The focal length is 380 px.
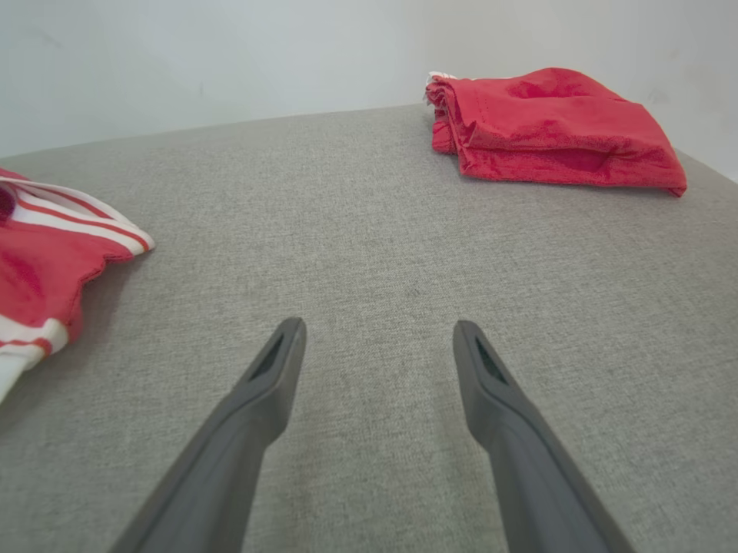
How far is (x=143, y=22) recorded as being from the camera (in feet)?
1.583

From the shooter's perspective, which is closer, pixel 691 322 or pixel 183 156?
pixel 691 322

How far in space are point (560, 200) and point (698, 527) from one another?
0.175 m

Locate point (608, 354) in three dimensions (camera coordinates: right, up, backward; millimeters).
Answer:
(99, -32, -147)

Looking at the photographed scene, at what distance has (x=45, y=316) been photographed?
14.4cm

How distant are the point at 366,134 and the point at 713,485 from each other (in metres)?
0.300

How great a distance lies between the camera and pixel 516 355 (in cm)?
14.8

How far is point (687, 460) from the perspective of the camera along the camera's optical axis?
0.117m

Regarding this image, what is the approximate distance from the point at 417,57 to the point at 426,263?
472 millimetres

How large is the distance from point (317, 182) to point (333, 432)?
0.168m

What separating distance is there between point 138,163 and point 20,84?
1.246 feet

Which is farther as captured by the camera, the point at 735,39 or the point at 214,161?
the point at 735,39

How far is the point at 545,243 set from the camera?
19.5 cm

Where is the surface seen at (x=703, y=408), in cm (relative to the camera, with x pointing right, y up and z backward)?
(12.7, -5.0, -13.0)

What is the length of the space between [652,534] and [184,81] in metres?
0.637

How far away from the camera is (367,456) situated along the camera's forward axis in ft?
0.403

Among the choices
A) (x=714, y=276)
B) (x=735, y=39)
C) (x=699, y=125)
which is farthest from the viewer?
(x=699, y=125)

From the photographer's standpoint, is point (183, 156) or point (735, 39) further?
point (735, 39)

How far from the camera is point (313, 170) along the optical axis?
0.263 meters

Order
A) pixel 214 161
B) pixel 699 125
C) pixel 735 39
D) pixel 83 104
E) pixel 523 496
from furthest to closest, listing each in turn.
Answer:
pixel 699 125
pixel 735 39
pixel 83 104
pixel 214 161
pixel 523 496

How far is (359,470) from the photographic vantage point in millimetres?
120

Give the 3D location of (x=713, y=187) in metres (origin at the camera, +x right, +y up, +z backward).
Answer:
(0.239, 0.063, -0.249)

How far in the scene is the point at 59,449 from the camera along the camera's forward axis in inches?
5.04
